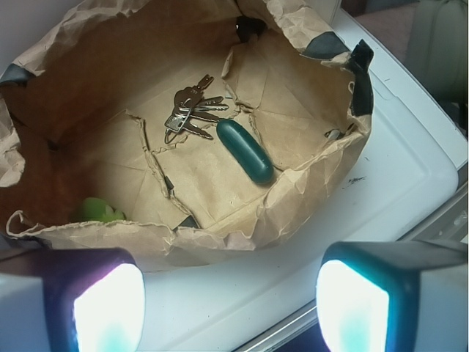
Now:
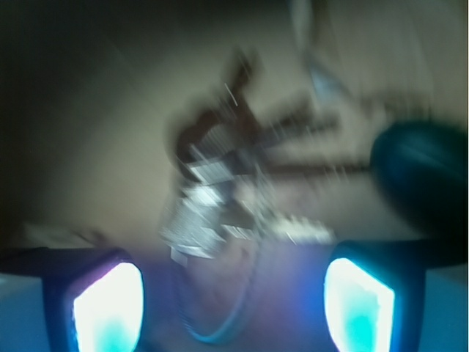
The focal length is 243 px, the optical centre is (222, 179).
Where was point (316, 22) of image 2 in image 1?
[237, 69]
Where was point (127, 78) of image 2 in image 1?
[163, 66]
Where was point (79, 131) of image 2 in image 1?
[140, 79]
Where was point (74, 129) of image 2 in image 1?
[138, 77]
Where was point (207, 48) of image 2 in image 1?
[196, 64]
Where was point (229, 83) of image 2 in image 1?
[199, 81]
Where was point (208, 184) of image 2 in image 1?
[179, 112]
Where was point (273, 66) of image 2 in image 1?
[217, 80]
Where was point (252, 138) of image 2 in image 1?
[199, 102]
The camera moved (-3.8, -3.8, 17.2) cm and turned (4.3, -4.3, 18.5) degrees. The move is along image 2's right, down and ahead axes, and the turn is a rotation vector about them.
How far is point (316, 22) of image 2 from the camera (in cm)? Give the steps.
Same point in image 1: (237, 69)
Lens distortion: too large to triangulate
Depth by eye ≈ 9.1 cm
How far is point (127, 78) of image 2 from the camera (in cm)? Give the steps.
Same point in image 1: (163, 66)
Lens distortion: small
With the camera's turn undone = (163, 66) rotated by (-4.3, 4.3, -18.5) degrees = (155, 109)
Parallax in y = 109 - 78 = 31 px
Pixels from centre = 109 - 179 = -70 px
Depth = (focal length · move down - pixels from centre · move ahead) / parallax = (243 · (-3.8) - (-70) · 17.2) / 31 = (-923.4 - (-1204)) / 31 = 280.6 / 31 = 9.1 cm
